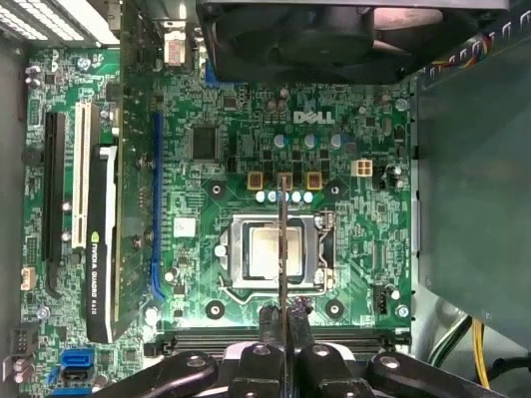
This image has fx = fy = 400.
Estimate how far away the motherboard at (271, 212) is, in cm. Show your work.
True size ≈ 24.2 cm
Edge pixels: (24, 212), (409, 212)
Size in pixels = 409 − 24 = 385 px
Distance = focal length × true size / size in pixels = 400 × 24.2 / 385 = 25.1 cm
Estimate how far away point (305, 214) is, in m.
0.246
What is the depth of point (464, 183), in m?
0.208
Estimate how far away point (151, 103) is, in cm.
22.8
